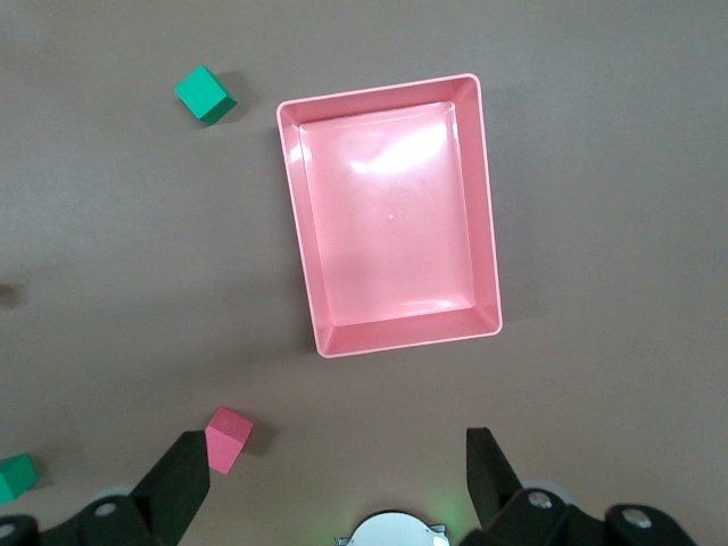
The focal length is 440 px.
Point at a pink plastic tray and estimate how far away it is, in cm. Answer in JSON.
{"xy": [388, 167], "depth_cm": 61.9}
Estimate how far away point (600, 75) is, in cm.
59.3
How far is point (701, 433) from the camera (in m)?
0.702
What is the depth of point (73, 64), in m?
0.594
